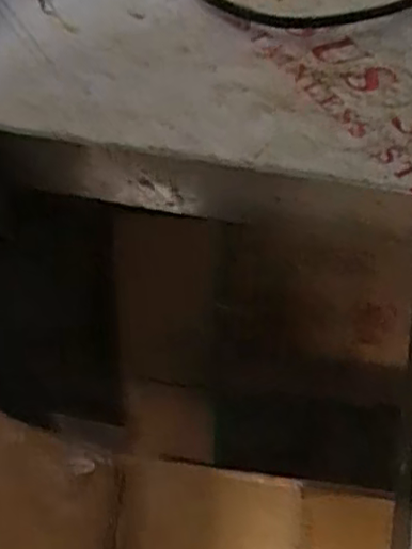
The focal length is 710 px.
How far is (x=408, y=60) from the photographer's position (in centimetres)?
47.5

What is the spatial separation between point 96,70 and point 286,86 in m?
0.13

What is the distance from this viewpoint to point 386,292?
699 mm

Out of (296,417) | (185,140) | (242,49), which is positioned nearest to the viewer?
(185,140)

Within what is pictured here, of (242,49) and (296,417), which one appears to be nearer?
(242,49)

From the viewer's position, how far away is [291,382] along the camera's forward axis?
30.77 inches

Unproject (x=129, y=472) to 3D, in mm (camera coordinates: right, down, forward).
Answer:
(-54, 140, 490)

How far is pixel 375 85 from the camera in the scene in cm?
46.1

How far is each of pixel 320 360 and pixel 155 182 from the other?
14.81 inches

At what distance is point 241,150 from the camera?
43.1cm

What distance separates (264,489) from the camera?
477 millimetres

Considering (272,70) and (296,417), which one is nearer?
(272,70)

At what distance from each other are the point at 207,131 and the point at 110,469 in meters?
0.24

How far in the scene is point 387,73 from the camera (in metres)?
0.47

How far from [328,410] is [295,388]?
0.155 ft

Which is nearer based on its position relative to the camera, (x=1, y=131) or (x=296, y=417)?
(x=1, y=131)

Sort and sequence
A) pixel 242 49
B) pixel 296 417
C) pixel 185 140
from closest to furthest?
1. pixel 185 140
2. pixel 242 49
3. pixel 296 417

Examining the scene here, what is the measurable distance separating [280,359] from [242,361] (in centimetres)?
4.1

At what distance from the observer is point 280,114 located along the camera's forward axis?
451 millimetres

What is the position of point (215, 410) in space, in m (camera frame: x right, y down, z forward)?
(0.010, 0.159, 0.815)

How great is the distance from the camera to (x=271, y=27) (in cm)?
49.5

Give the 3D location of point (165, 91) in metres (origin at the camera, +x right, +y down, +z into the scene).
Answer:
(-0.026, -0.117, 0.465)

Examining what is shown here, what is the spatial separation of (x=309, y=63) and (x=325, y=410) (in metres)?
0.44
